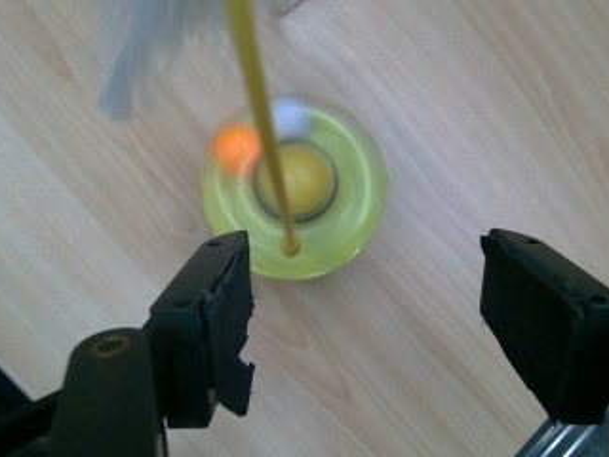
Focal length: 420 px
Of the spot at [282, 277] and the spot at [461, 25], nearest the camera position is the spot at [282, 277].
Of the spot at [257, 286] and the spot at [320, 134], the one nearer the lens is the spot at [320, 134].
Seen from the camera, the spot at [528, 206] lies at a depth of 26.0 cm.
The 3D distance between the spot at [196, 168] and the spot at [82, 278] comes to 8.4 cm.
